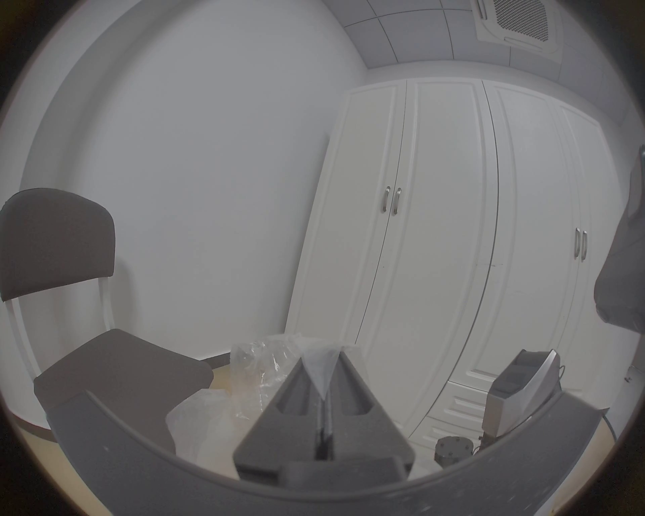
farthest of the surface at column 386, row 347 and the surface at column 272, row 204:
The surface at column 272, row 204
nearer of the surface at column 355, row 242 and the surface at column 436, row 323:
The surface at column 436, row 323
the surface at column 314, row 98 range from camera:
36 in
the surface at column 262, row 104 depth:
26 in
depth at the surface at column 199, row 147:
21 in
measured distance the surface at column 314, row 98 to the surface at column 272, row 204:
33 in
